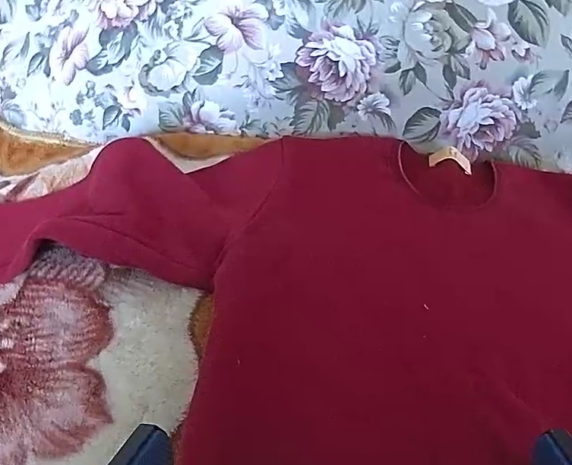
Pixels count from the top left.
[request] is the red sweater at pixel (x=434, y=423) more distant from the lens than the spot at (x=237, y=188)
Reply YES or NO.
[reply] NO
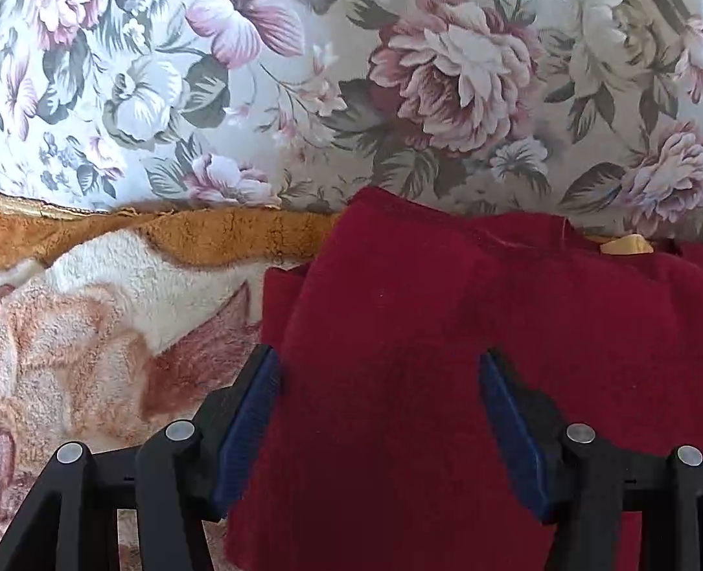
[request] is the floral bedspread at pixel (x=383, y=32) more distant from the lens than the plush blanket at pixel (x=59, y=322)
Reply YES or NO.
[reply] NO
